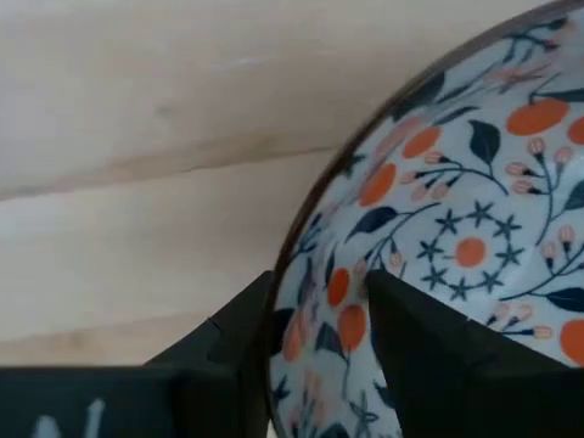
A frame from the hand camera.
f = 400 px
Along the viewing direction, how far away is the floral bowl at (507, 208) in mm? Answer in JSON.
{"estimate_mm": 111}
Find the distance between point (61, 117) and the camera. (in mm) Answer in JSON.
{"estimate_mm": 111}
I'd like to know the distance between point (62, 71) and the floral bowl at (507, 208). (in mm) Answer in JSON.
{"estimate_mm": 130}
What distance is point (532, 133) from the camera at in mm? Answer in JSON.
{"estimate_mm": 104}
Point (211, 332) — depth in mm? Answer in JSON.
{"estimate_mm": 69}
